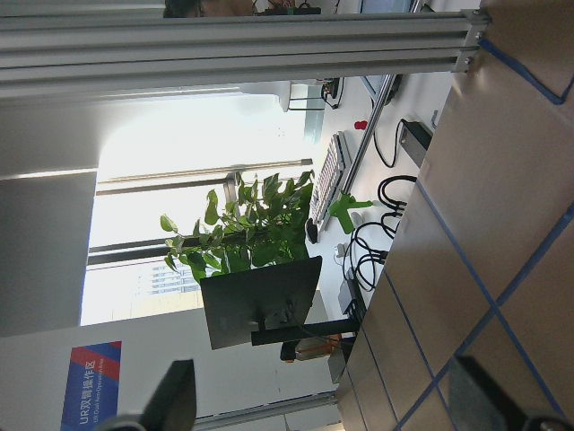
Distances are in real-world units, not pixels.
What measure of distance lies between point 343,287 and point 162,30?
1.010m

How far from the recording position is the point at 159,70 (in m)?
0.422

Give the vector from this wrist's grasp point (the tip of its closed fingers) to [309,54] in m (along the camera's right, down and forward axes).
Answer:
(0.011, -0.230, 0.285)

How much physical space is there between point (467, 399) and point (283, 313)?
3.738 feet

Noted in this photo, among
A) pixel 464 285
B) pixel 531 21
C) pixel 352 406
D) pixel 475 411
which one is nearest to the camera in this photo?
pixel 475 411

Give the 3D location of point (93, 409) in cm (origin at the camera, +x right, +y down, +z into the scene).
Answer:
(-109.5, 108.5, 233.1)

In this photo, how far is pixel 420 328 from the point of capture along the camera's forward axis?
73.1 centimetres

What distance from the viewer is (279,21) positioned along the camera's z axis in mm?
426

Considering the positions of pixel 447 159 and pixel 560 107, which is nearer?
pixel 560 107

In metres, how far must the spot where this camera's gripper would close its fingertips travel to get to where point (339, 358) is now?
1.225

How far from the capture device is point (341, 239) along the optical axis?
4.411 ft

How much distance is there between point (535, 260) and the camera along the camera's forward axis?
0.449 m

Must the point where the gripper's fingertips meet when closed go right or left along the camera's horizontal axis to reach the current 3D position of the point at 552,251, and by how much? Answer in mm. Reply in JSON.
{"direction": "right", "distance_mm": 258}

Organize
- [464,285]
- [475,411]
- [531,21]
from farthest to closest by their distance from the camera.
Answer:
[464,285], [531,21], [475,411]

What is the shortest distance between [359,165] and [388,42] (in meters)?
0.476

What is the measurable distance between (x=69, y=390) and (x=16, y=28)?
2.547 meters

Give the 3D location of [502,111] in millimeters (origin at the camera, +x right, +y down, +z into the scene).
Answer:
(242, -117, 471)

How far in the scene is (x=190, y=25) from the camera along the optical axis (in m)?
0.407

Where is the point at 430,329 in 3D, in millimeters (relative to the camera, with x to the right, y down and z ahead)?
(235, 188, 692)

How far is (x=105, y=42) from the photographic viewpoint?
394mm

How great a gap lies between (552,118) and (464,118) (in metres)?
0.141

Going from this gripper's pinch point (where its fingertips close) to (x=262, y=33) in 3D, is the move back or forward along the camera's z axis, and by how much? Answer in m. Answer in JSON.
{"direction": "forward", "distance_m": 0.259}

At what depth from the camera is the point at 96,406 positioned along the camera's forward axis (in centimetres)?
234.3

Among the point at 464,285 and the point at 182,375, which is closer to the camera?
the point at 182,375

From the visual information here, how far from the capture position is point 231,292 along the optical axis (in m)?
1.081

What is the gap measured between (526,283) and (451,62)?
0.884 ft
